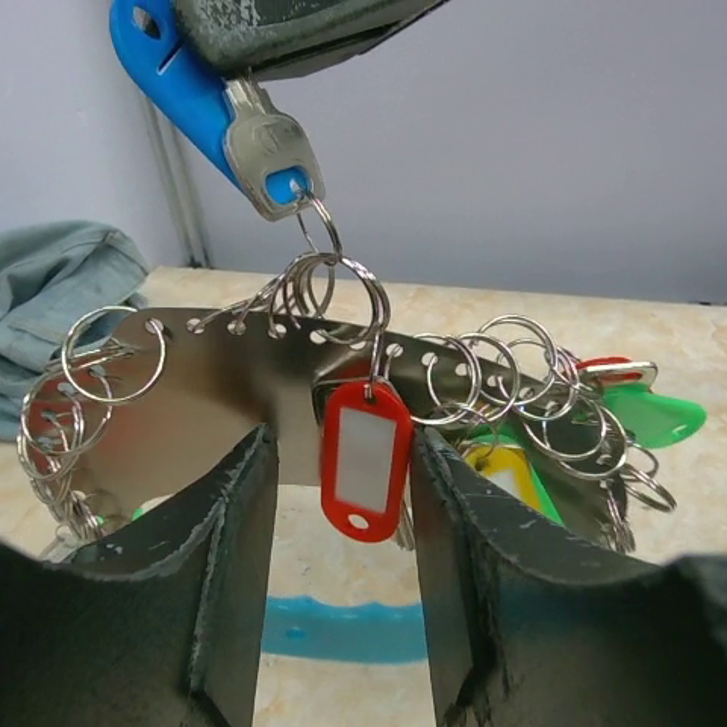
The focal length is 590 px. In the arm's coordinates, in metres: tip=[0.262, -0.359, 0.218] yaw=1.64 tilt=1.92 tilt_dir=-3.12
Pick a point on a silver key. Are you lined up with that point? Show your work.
Silver key: at (267, 143)
Spot straight below the gripper: (344, 440)
Offset right in the image ≈ -0.002 m
Offset up in the image ≈ -0.004 m
Image right, in the arm's axes = (cos(yaw), sin(yaw)) = (cos(1.64), sin(1.64)) = (-0.069, 0.998)
Image up, in the arm's axes = (-sin(yaw), cos(yaw)) = (-0.998, -0.069)
Move = offset right * image right + offset up * image up = -0.002 * (-0.069, 0.998) + (-0.004) * (-0.998, -0.069) = (0.004, -0.002) m
New position = tip + move = (0.262, -0.359) + (0.004, -0.002) = (0.266, -0.361) m
Distance to move = sqrt(0.004^2 + (-0.002)^2) = 0.004 m
Lined up (within 0.02 m)? 0.004 < 0.02, so yes
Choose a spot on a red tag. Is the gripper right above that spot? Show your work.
Red tag: at (365, 450)
Spot straight below the gripper: (344, 440)
Offset right in the image ≈ 0.005 m
Offset up in the image ≈ -0.008 m
Image right, in the arm's axes = (cos(yaw), sin(yaw)) = (cos(1.64), sin(1.64)) = (-0.069, 0.998)
Image up, in the arm's axes = (-sin(yaw), cos(yaw)) = (-0.998, -0.069)
Move = offset right * image right + offset up * image up = 0.005 * (-0.069, 0.998) + (-0.008) * (-0.998, -0.069) = (0.008, 0.006) m
New position = tip + move = (0.262, -0.359) + (0.008, 0.006) = (0.270, -0.353) m
Distance to move = sqrt(0.008^2 + 0.006^2) = 0.010 m
Lined up (within 0.02 m)? 0.010 < 0.02, so yes
